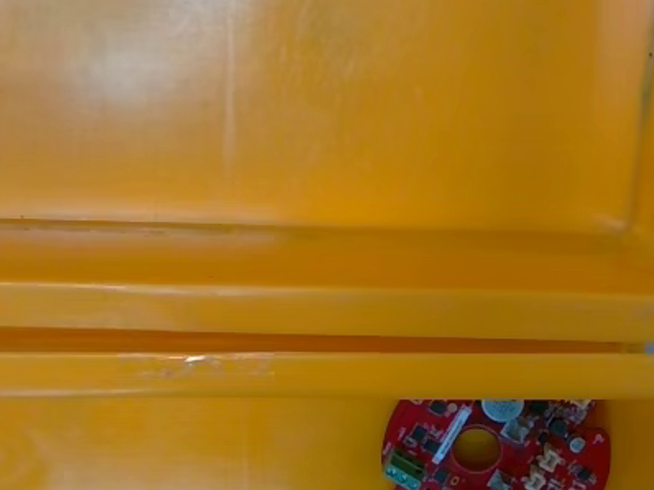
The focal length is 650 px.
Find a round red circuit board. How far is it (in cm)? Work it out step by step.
Pixel: (534, 479)
Endpoints: (393, 480), (605, 480)
Span in the image = 605 − 393 = 212 px
Physical span ≈ 8.6 cm
Distance from the camera = focal length × physical span / span in the image = 650 × 8.6 / 212 = 26.4 cm
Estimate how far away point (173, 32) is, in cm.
22.8
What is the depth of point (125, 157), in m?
0.239
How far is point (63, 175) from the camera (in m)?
0.241
